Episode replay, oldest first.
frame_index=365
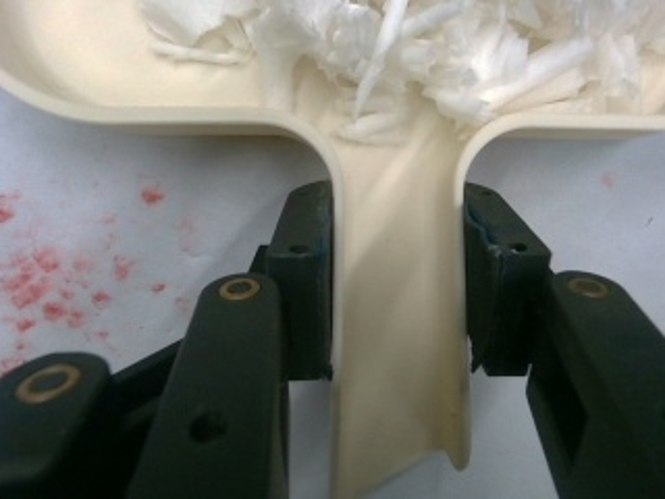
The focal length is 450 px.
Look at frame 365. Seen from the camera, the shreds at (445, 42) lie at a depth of 0.09 m.
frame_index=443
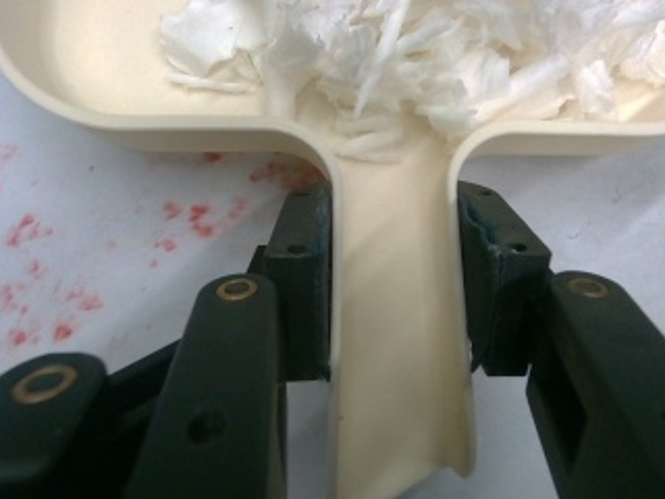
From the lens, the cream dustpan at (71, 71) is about 0.10 m away.
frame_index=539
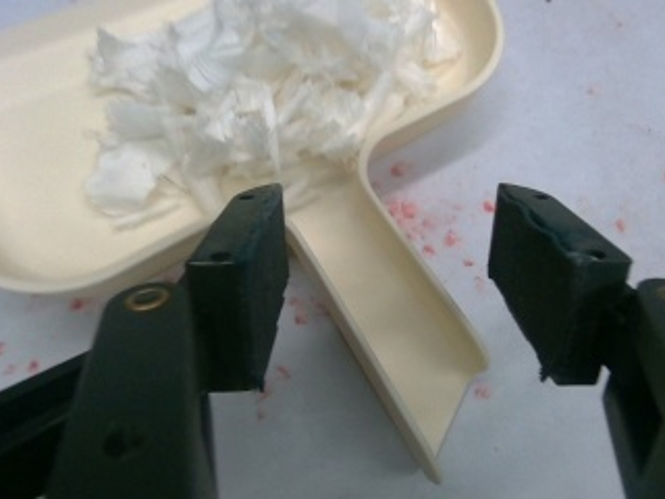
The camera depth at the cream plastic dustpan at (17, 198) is 0.14 m.
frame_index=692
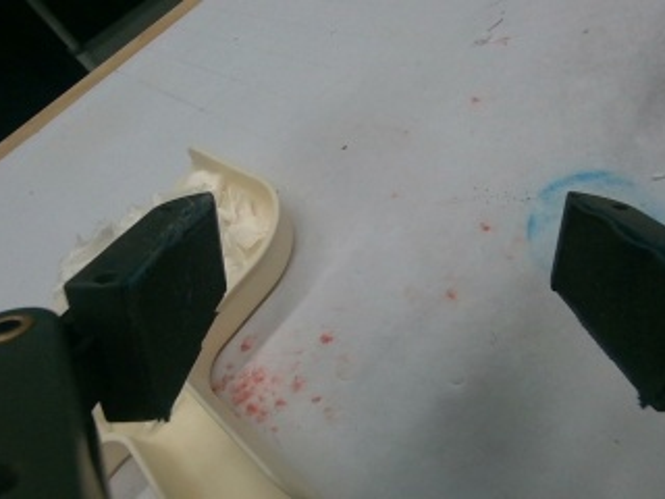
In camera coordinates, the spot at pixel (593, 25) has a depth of 0.20 m.
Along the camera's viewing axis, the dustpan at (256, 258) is 0.17 m out.
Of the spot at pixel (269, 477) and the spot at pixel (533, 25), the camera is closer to the spot at pixel (269, 477).
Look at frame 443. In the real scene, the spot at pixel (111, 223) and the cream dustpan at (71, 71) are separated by 0.04 m, point to point.
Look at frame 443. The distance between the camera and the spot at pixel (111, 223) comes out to 0.12 m.
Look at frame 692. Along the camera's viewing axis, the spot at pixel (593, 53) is 0.19 m out.
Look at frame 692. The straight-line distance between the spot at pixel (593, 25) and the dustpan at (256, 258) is 0.18 m.
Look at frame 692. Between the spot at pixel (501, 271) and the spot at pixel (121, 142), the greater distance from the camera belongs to the spot at pixel (121, 142).
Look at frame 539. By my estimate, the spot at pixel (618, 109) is 0.16 m from the camera.
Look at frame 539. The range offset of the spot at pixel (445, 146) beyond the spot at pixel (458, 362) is 0.02 m.
